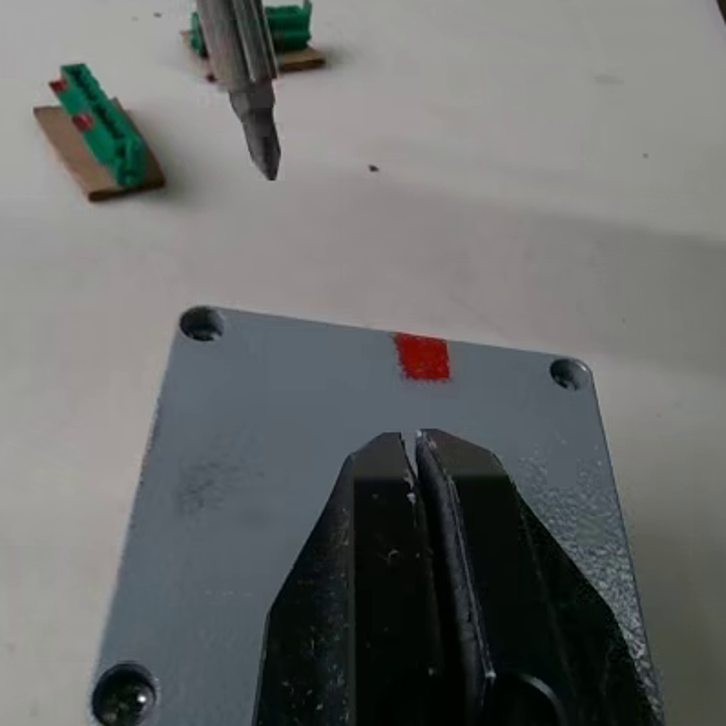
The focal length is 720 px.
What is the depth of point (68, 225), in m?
0.21
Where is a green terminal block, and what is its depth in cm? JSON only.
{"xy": [110, 134], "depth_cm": 21.3}
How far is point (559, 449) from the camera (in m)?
0.12
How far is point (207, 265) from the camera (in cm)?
20.9
